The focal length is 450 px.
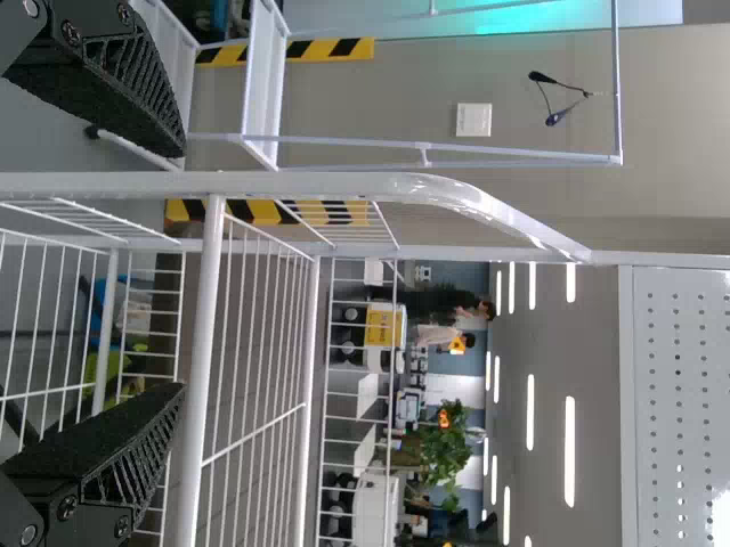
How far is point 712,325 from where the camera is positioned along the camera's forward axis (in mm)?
467

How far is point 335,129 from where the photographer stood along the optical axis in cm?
166.9

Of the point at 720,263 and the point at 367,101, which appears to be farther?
the point at 367,101

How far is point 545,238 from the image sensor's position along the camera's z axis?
39.3 centimetres

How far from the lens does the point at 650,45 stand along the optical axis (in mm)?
1518

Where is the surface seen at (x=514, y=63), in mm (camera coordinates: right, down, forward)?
(538, -737, 1589)

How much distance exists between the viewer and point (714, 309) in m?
0.47

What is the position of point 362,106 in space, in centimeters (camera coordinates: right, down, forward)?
(-0.8, -60.6, 166.5)

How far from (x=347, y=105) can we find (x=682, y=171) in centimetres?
115.7

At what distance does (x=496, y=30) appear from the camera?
1.63 metres

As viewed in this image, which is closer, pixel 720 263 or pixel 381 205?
pixel 720 263

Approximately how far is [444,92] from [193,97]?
0.99m

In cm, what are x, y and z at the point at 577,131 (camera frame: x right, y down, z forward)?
(72.4, -46.7, 150.9)

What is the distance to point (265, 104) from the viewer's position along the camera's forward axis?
58.66 inches

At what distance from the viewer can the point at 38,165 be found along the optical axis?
3.923 ft

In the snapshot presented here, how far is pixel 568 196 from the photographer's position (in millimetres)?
1482

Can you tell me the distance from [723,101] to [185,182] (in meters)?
1.79

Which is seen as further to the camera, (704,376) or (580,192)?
(580,192)

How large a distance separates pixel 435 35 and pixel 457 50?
111mm

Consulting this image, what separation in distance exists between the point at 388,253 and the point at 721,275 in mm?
358

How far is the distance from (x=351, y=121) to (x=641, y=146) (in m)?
0.99
